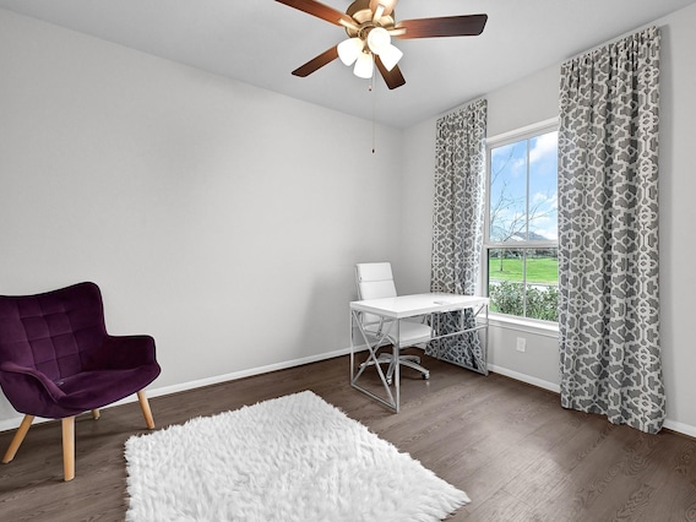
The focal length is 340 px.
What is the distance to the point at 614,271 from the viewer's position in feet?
7.85

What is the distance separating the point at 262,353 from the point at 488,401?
204 cm

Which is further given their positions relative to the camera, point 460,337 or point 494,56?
point 460,337

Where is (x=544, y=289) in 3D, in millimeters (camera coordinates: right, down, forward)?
(1800, 263, 3129)

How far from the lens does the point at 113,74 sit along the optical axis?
258 centimetres

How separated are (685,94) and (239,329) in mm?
3721

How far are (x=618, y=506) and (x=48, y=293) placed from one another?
11.4 ft

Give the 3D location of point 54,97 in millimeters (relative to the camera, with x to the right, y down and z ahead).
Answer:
(-2017, -1125, 2390)

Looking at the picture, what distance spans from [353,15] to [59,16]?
2.02 m

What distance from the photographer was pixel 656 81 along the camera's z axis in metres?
2.23

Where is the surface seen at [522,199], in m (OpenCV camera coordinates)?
(1.68, -0.59, 3.28)

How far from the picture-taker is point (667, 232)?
227 cm

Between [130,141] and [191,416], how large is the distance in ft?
6.92

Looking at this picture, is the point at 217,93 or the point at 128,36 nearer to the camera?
the point at 128,36

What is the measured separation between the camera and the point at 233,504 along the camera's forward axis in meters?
1.61

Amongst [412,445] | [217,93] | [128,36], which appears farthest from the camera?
[217,93]

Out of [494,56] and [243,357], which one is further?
[243,357]

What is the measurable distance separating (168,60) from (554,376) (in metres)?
4.11

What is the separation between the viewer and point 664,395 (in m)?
2.26

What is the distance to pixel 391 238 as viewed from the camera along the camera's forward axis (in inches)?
168

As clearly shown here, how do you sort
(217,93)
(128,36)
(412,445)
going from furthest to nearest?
(217,93)
(128,36)
(412,445)

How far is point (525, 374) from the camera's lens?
309 cm

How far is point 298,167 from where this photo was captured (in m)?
3.49
